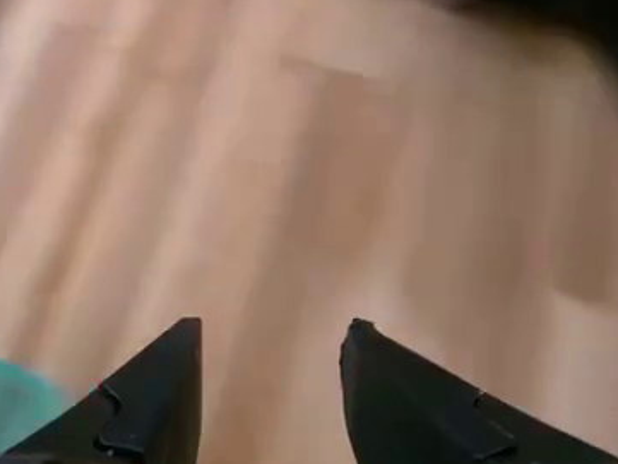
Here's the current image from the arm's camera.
**Depth estimate for the spot at (238, 86), please.
(A) 36 centimetres
(B) 15 centimetres
(C) 56 centimetres
(D) 23 centimetres**
A

**How far would I have to move to get from the spot at (469, 271) to the spot at (386, 442) in a straight line?
(A) 25 centimetres
(B) 5 centimetres
(C) 15 centimetres
(D) 9 centimetres**
A

**Which is farther from the spot the photo was taken from, the spot at (386, 442) or the spot at (48, 303)?
(A) the spot at (386, 442)
(B) the spot at (48, 303)**
B

**With the spot at (117, 322) as zero, what's the depth of the spot at (480, 2)?
(A) 16 centimetres
(B) 24 centimetres
(C) 10 centimetres**
C

**dist the spot at (404, 418) to the spot at (238, 86)?
(A) 14 centimetres
(B) 7 centimetres
(C) 31 centimetres**
C

